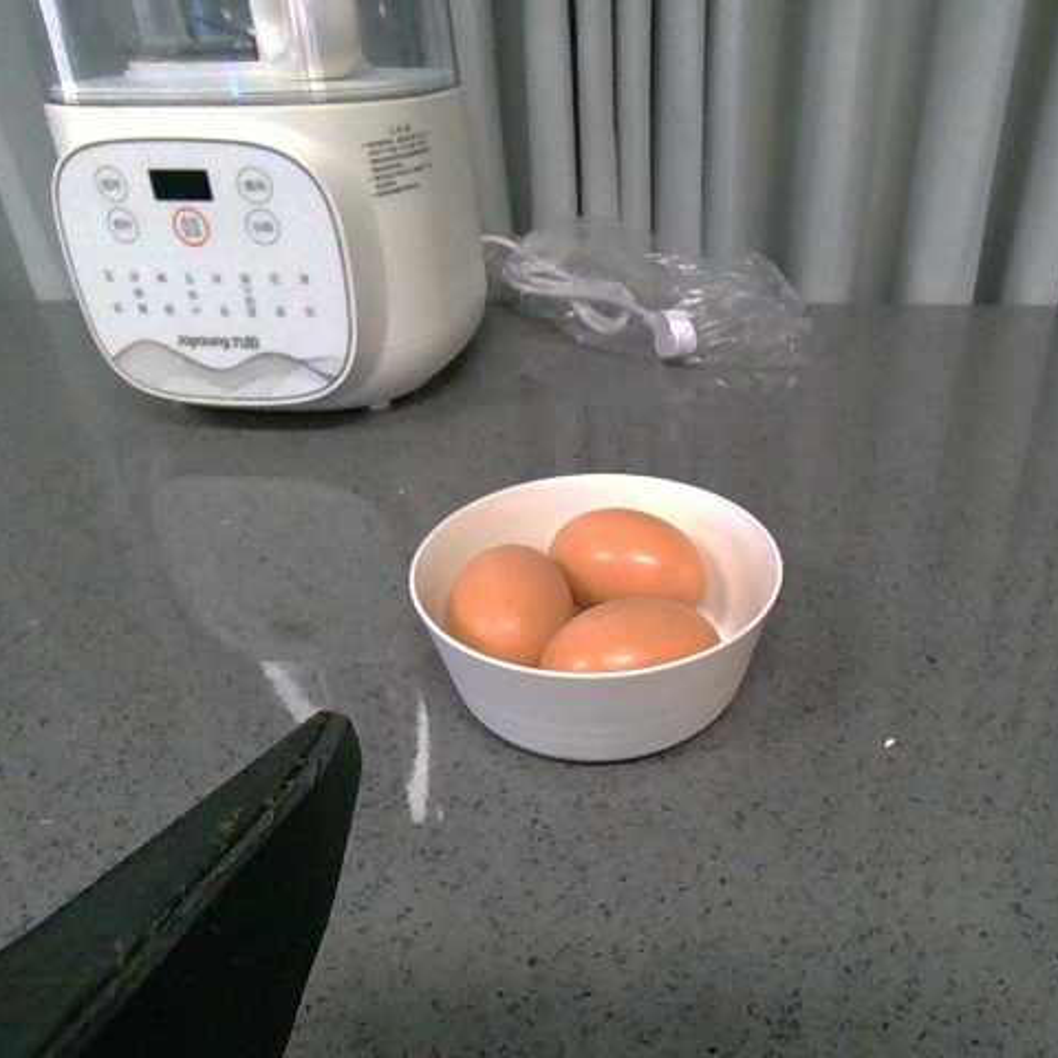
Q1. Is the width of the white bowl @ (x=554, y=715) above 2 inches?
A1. yes

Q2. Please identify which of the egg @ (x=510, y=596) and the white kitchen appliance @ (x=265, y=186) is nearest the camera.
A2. the egg

